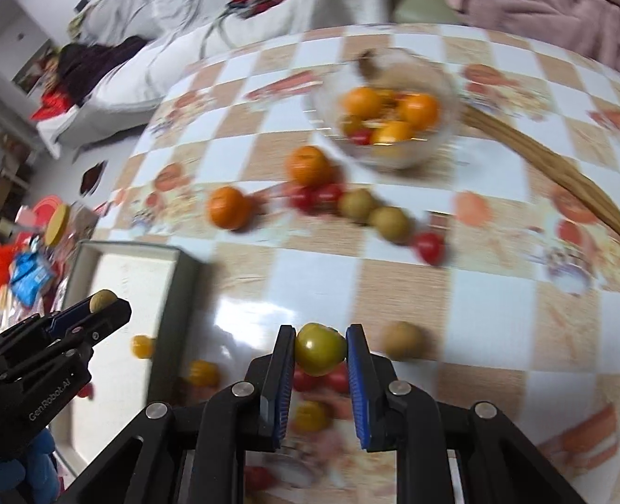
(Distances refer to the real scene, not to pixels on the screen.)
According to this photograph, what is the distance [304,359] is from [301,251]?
0.402ft

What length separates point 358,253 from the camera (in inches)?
8.21

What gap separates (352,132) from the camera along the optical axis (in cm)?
22.8

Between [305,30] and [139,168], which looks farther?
[305,30]

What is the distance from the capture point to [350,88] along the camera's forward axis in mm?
246

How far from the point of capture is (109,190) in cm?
143.9

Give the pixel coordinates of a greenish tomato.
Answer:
(320, 349)

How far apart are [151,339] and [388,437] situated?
238mm

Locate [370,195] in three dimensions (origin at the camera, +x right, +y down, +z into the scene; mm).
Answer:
(43, -41, 200)

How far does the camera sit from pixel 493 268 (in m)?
0.17

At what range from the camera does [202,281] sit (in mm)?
244

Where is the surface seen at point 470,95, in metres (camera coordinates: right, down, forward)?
(0.164, -0.165, 0.232)

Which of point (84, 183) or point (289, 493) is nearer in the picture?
point (289, 493)

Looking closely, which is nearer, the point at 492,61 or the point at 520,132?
the point at 520,132

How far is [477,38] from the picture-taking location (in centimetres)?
25.2

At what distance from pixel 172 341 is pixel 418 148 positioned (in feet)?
0.81

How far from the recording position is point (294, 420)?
17.6cm

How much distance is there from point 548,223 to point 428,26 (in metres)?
0.31
